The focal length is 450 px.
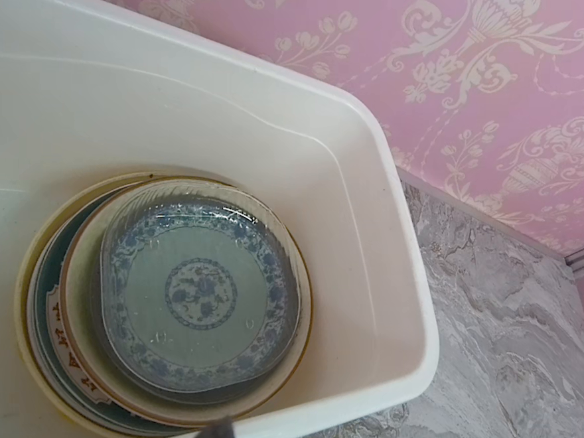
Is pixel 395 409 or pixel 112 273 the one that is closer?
pixel 112 273

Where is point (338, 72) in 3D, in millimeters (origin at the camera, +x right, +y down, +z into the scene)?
(62, -175, 567)

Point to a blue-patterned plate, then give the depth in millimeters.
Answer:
(199,294), 384 millimeters

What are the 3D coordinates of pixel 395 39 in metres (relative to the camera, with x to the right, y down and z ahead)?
(0.124, -0.203, 0.516)

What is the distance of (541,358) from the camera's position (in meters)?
0.658

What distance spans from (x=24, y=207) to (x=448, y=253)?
0.497 metres

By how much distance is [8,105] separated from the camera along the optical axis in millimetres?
336

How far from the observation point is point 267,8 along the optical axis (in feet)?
1.684

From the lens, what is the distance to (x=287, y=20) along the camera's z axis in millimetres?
519

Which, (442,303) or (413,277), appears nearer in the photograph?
(413,277)

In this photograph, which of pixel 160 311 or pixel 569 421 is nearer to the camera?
pixel 160 311

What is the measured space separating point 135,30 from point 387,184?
0.641ft

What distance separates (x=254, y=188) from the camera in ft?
1.479

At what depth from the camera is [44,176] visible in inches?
16.02

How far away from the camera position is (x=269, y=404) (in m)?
0.356

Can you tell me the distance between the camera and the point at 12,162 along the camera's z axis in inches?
15.24

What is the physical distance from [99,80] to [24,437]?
0.704ft

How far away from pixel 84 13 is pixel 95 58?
31mm
